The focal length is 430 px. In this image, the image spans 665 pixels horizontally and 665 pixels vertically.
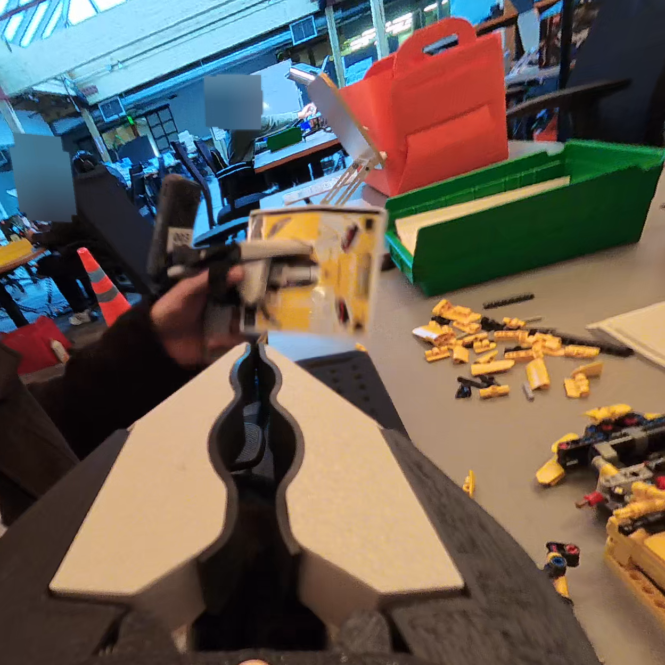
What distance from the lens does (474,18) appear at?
584.7 cm

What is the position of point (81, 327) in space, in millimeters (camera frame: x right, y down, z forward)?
(-2208, -31, 3453)

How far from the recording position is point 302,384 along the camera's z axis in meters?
0.111

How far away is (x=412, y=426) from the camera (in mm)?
407

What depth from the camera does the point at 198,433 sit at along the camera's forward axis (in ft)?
0.289

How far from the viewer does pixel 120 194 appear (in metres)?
1.312

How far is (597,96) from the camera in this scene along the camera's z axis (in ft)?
3.758

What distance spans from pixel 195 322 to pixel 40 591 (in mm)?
403

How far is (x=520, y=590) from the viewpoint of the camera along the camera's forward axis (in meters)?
0.065

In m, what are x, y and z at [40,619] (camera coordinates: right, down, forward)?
(-0.041, 0.040, 0.048)

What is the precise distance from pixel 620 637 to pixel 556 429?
0.541ft

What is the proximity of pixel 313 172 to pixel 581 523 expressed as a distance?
9.915ft

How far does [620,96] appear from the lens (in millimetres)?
1320

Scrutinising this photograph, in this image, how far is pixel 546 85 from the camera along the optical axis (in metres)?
3.377

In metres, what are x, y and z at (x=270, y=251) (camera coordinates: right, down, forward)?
(-0.063, -0.071, 0.406)

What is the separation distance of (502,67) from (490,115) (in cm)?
8.7
